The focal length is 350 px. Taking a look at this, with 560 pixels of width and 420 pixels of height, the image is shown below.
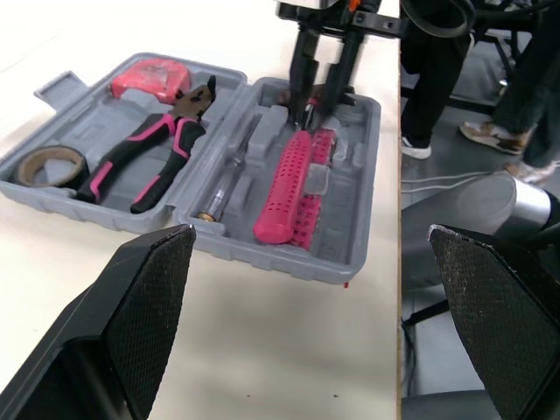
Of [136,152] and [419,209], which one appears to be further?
[419,209]

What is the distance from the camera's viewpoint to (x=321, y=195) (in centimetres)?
23.9

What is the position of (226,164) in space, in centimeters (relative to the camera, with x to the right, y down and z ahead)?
(-4.0, -3.3, 25.4)

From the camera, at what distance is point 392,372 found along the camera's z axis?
7.05 inches

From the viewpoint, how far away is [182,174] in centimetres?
23.9

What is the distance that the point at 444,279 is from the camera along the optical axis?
9.7 centimetres

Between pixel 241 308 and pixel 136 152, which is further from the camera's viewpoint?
pixel 136 152

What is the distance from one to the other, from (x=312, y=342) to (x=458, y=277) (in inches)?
4.43

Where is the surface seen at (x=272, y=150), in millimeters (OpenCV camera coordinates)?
(-7, -48, 275)

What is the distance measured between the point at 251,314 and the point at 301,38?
0.670ft

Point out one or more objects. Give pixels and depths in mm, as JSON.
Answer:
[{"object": "tape roll", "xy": [48, 164], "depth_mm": 241}, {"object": "pliers", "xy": [178, 150], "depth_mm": 254}, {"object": "tool case", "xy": [262, 254], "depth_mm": 200}, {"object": "tape measure", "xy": [148, 74], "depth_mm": 315}]

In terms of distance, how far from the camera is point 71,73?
28.1cm

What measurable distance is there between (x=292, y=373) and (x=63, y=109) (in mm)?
257

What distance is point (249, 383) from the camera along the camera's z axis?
167mm

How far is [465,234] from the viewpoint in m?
0.088

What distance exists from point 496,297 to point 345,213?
0.554 ft

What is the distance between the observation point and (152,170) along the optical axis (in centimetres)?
24.8

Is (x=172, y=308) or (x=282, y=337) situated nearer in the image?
(x=172, y=308)
